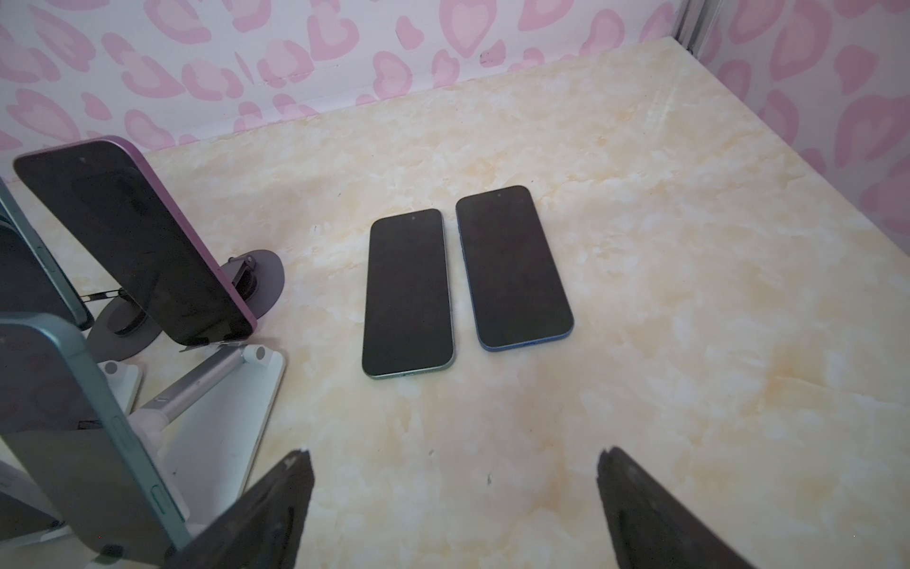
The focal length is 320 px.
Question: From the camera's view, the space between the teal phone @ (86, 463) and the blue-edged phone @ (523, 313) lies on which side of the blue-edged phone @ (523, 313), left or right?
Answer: left

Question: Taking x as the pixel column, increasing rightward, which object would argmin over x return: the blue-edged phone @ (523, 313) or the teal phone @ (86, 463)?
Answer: the teal phone

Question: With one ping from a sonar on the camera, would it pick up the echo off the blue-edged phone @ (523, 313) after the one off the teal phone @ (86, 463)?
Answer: yes

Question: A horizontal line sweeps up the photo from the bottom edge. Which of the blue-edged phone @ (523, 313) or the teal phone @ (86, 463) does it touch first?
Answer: the teal phone

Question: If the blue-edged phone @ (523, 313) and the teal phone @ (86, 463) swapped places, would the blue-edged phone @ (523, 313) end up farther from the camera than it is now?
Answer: no

